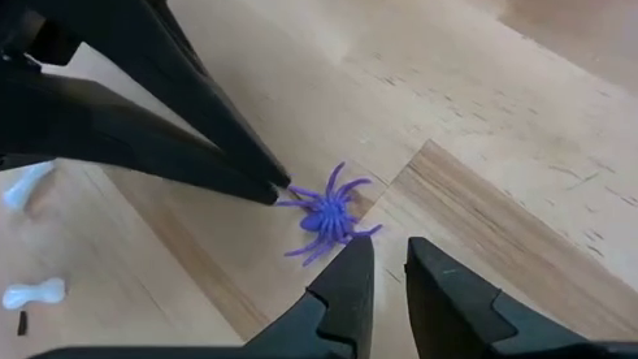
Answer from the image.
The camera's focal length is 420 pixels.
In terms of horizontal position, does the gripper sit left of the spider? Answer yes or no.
no
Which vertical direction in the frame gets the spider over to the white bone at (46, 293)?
down
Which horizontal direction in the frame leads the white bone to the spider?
right
